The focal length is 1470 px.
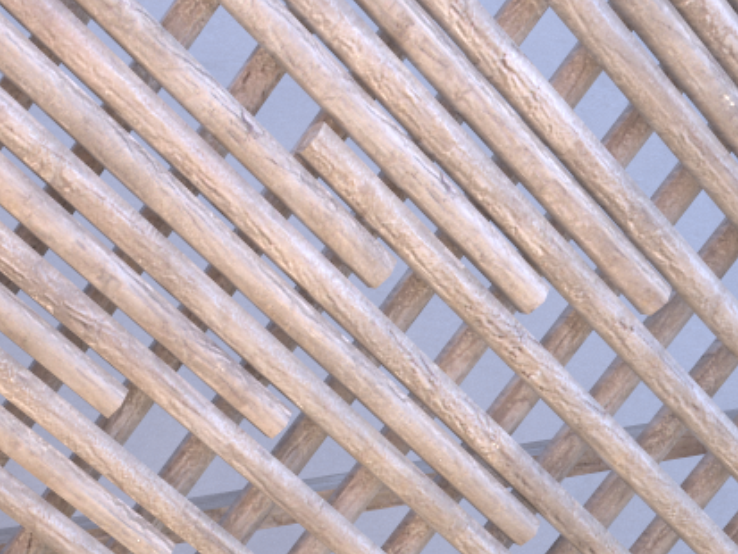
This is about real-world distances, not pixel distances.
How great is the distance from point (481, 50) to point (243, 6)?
22cm

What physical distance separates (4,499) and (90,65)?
0.35 m

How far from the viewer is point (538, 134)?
148 cm

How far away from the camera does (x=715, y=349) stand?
1636 mm

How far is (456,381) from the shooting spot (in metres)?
1.51

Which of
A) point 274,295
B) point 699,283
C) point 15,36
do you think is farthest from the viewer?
point 699,283

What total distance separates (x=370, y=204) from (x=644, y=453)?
1.25ft

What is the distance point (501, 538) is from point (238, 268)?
410 millimetres

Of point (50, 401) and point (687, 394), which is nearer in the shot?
point (50, 401)

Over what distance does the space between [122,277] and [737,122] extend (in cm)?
59

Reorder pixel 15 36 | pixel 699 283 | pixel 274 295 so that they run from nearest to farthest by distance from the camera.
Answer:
pixel 15 36 < pixel 274 295 < pixel 699 283

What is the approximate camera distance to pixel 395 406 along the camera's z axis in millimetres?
1417

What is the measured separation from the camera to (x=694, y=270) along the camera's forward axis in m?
1.53

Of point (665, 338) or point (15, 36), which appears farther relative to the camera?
point (665, 338)

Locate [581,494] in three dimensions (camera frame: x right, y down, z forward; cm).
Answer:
(41, 40, 293)

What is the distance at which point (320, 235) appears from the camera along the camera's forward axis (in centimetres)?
139

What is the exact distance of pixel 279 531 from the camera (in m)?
2.76

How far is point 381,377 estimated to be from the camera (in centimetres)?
142

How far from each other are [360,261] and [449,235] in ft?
0.30

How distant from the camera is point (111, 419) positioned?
4.52ft

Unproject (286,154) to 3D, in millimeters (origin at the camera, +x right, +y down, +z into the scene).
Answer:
(-72, -96, 1370)

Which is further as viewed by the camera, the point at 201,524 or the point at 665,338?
the point at 665,338

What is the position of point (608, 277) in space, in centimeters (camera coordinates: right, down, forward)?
(22, 1, 152)
